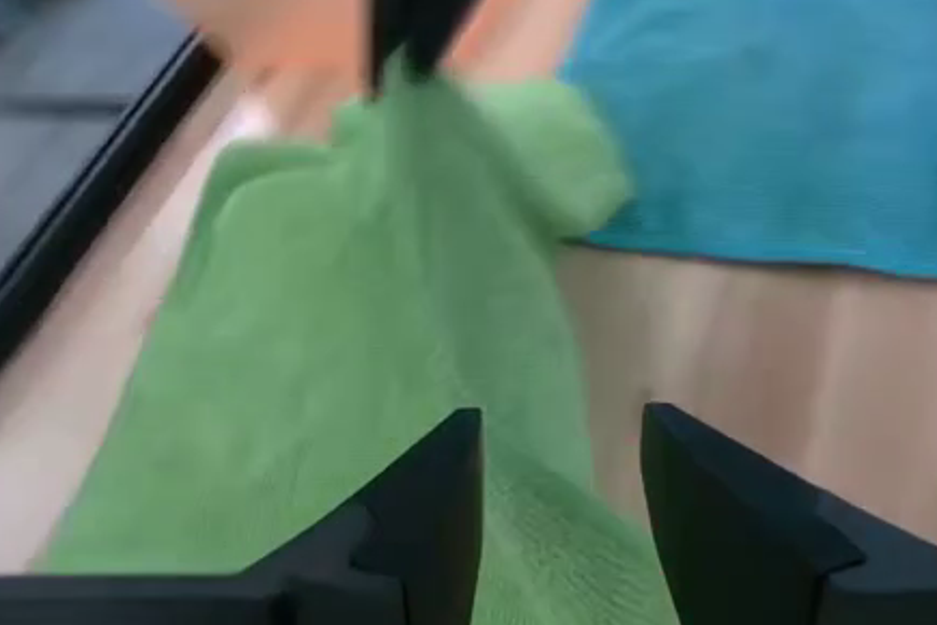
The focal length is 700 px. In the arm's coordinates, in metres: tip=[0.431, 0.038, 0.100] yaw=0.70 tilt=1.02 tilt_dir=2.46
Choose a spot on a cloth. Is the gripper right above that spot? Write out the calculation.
Cloth: at (882, 85)
Going straight down, the gripper lands at: (644, 606)
Gap right in the image ≈ 0.112 m
Gap up in the image ≈ 0.169 m
Image right, in the arm's axes = (cos(yaw), sin(yaw)) = (cos(0.70), sin(0.70)) = (0.765, 0.644)
Image up, in the arm's axes = (-sin(yaw), cos(yaw)) = (-0.644, 0.765)
Move = gap right × image right + gap up × image up = 0.112 × (0.765, 0.644) + 0.169 × (-0.644, 0.765) = (-0.023, 0.201) m
New position = tip + move = (0.431, 0.038) + (-0.023, 0.201) = (0.408, 0.239) m
Distance to move = √((-0.023)² + 0.201²) = 0.202 m
Lined up (within 0.02 m)? 0.202 ≥ 0.02, so no
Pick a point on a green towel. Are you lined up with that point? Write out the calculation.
Green towel: at (365, 311)
Going straight down, the gripper lands at: (644, 606)
Gap right in the image ≈ -0.092 m
Gap up in the image ≈ 0.116 m
Image right, in the arm's axes = (cos(yaw), sin(yaw)) = (cos(0.70), sin(0.70)) = (0.765, 0.644)
Image up, in the arm's axes = (-sin(yaw), cos(yaw)) = (-0.644, 0.765)
Move = gap right × image right + gap up × image up = -0.092 × (0.765, 0.644) + 0.116 × (-0.644, 0.765) = (-0.145, 0.029) m
New position = tip + move = (0.431, 0.038) + (-0.145, 0.029) = (0.286, 0.067) m
Distance to move = √((-0.145)² + 0.029²) = 0.148 m
Lined up (within 0.02 m)? 0.148 ≥ 0.02, so no
